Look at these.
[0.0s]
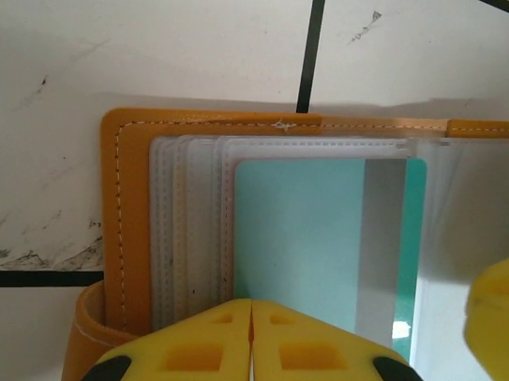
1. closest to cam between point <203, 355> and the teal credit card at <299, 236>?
Going with point <203, 355>.
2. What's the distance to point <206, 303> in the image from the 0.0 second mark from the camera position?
Looks like 9.3 centimetres.
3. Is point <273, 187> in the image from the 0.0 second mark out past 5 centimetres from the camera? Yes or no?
Yes.
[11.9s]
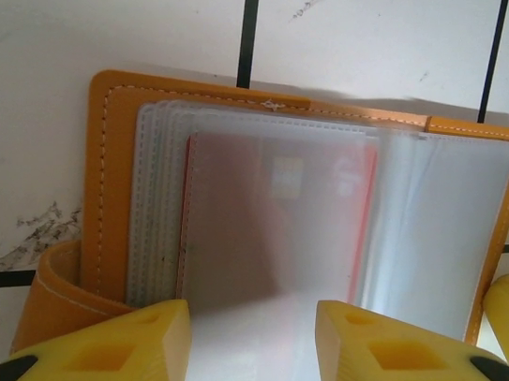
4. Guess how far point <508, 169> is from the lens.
14.0 centimetres.
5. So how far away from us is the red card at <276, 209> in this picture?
Somewhere near 9.9 centimetres.
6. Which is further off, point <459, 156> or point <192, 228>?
The more distant is point <459, 156>.
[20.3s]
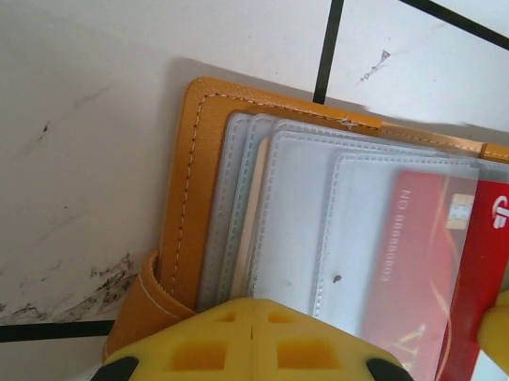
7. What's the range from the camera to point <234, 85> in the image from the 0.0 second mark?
Point <234, 85> in the image from the 0.0 second mark sits about 9.6 centimetres away.
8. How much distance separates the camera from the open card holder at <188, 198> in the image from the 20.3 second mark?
Somewhere near 8.6 centimetres.
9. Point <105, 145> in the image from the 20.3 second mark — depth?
It's about 8.0 centimetres away.
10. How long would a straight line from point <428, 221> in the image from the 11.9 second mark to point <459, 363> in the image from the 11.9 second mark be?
Looks like 7.4 centimetres.
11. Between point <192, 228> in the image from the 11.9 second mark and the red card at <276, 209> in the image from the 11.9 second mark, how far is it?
2.3 centimetres
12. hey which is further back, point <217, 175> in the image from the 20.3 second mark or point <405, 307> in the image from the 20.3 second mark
Point <405, 307> in the image from the 20.3 second mark.
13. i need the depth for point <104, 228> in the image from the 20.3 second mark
It's 8.3 centimetres away.
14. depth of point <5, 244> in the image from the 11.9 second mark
Maybe 8.4 centimetres.
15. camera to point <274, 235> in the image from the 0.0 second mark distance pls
Close to 9.6 centimetres.
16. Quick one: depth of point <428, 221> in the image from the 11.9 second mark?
Looks like 13.0 centimetres.
